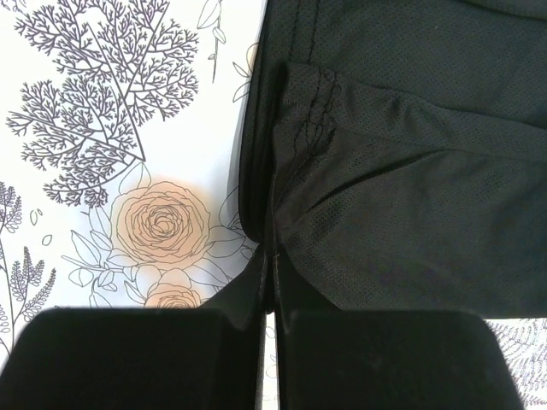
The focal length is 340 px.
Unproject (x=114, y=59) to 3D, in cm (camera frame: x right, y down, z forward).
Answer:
(-5.7, -5.3, 11.9)

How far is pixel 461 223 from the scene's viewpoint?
16.2 cm

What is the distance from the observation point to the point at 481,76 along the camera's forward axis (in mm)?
141

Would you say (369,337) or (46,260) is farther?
(46,260)

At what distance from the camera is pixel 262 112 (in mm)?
131

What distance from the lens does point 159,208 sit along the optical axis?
139mm

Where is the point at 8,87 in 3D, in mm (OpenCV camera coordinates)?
(-92, -42, 116)

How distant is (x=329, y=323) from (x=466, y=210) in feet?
0.506

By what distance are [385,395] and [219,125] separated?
118 millimetres

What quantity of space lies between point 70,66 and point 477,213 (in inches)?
7.24

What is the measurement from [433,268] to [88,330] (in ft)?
0.553

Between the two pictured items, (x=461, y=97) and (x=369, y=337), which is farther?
(x=461, y=97)

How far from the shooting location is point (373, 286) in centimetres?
16.5

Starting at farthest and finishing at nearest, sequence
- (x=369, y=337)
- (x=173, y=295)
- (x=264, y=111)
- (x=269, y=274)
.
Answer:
(x=173, y=295), (x=264, y=111), (x=269, y=274), (x=369, y=337)

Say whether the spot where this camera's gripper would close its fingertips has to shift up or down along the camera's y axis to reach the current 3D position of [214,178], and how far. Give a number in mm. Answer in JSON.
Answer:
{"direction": "up", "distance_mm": 31}

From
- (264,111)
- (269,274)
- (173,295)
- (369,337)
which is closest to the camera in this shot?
(369,337)

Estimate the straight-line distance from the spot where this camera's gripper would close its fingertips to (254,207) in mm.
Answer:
22

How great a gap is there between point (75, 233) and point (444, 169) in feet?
0.532

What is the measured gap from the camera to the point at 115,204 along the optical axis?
13.5cm

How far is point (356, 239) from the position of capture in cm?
15.5

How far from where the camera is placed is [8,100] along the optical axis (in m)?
0.117

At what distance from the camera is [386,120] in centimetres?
13.8

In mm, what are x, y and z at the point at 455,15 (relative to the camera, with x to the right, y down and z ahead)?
(72, -77, 132)

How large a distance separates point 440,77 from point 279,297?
115mm

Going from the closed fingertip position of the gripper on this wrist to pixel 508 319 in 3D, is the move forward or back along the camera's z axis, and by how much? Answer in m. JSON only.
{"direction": "forward", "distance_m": 0.045}

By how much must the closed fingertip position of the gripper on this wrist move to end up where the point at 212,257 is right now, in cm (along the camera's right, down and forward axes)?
(-2.6, 0.3, 0.1)

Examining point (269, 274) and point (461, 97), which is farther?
point (461, 97)
